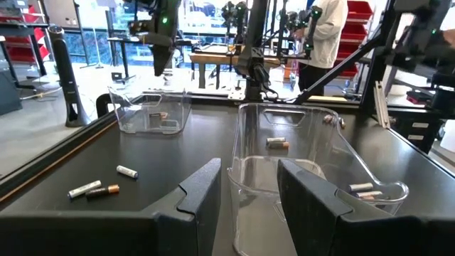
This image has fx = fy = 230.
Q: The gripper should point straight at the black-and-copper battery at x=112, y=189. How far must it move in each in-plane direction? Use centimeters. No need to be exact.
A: Left: 18 centimetres and down: 14 centimetres.
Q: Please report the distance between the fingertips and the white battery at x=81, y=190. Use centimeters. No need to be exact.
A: ~32 centimetres.
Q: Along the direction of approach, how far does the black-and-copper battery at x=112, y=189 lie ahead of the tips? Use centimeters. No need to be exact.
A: ~19 centimetres.
